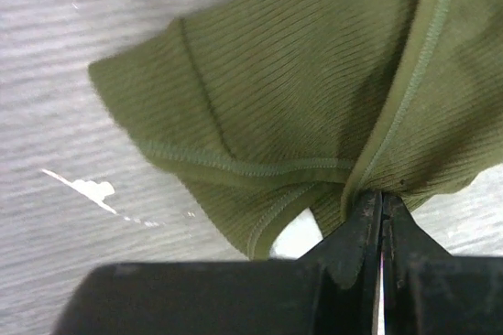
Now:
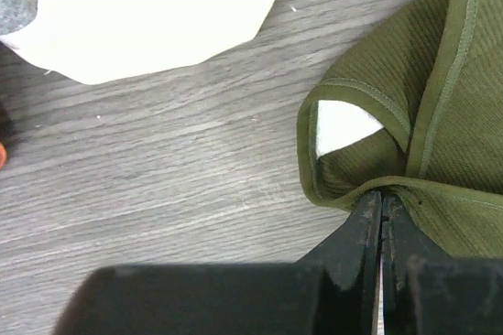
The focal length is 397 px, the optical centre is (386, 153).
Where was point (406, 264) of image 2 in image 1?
on the gripper
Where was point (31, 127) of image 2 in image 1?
out of view
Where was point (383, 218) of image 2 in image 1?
on the gripper
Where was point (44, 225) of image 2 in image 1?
out of view
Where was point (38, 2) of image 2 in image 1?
out of view
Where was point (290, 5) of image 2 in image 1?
out of view
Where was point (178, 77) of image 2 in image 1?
out of view
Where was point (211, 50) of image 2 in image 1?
out of view
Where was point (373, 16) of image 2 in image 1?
out of view
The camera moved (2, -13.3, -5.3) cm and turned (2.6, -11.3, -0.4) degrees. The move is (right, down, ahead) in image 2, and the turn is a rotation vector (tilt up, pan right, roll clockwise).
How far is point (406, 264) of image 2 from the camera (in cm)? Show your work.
Same point in image 1: it moves with the camera, so can't triangulate
Estimated depth ≈ 7.9 cm
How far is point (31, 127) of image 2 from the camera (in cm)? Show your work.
Same point in image 1: out of view, so can't triangulate
Estimated depth ≈ 14.7 cm
